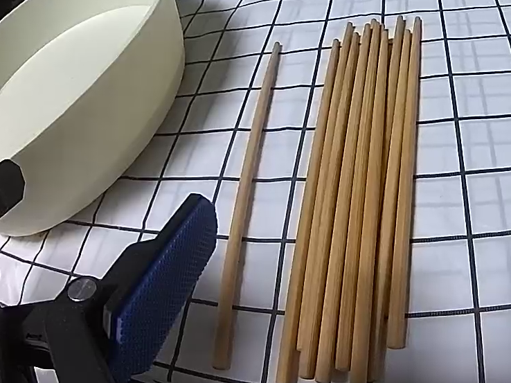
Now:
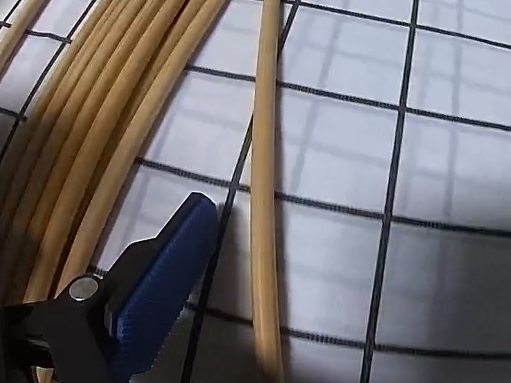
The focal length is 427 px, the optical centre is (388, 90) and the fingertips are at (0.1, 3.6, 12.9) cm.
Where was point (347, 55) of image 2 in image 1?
[493, 97]
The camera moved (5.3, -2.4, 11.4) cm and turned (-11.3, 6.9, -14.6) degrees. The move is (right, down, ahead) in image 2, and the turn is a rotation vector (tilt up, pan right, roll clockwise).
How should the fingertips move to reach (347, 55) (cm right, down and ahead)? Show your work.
Same point in image 1: (493, 97)
Lens distortion: small
Without the rotation = (493, 97) rotated by (11.3, -6.9, 14.6) degrees = (447, 33)
Shift in x = 447 - 347 = 100 px
Pixels from centre = 447 - 388 = 59 px
Depth = (focal length * move right - pixels from centre * move ahead) / shift = (427 * 5.3 - 59 * 11.4) / 100 = (2263.1 - 672.6) / 100 = 1590.5 / 100 = 15.9 cm
Right of the camera = (x - centre x) * depth / focal length = (347 - 388) * 15.9 / 427 = -1.5 cm
Down from the camera = (y - centre y) * depth / focal length = (55 - 90) * 15.9 / 427 = -1.3 cm
From the fingertips = (right, down, depth) - fingertips = (-1.5, -1.3, 15.9) - (0.1, 3.6, 12.9) = (-1.6, -4.9, 3.0) cm
Is that point where the fingertips would close? no
